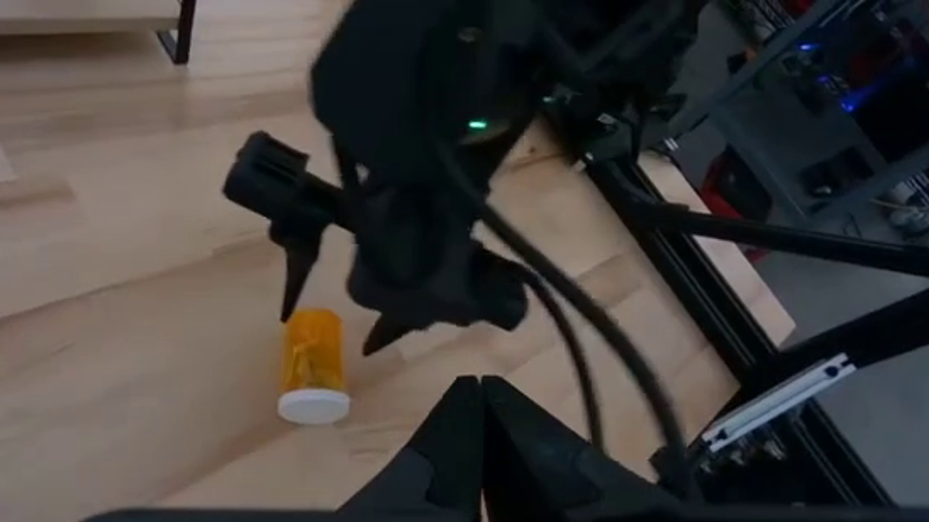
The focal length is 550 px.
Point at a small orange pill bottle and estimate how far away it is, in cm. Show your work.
Position in the image: (314, 404)
Edge pixels: (314, 309), (314, 424)
Span in pixels = 424 - 309 = 115 px
Physical span ≈ 7.7 cm
Distance from the camera = focal length · physical span / span in pixels = 550 · 7.7 / 115 = 36.8 cm
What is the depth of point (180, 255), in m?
0.386
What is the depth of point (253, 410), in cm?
36.1
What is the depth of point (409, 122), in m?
0.194
